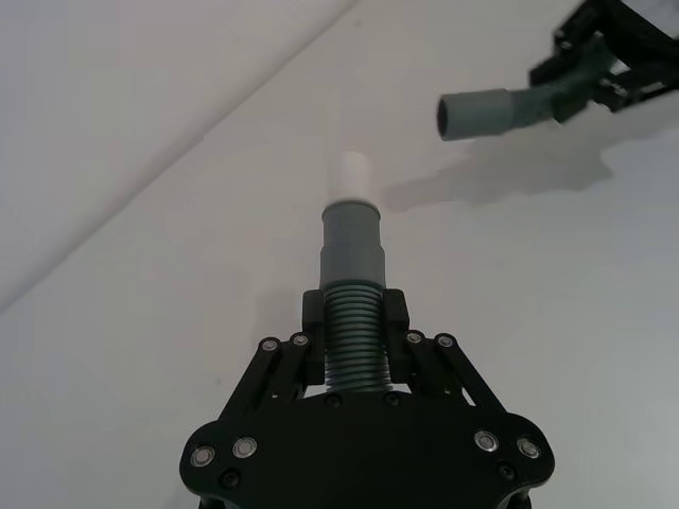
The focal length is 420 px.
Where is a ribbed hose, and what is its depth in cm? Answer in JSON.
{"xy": [357, 366], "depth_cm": 14.1}
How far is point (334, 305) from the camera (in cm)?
15.1
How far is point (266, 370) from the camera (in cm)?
13.3
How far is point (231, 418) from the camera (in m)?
0.10
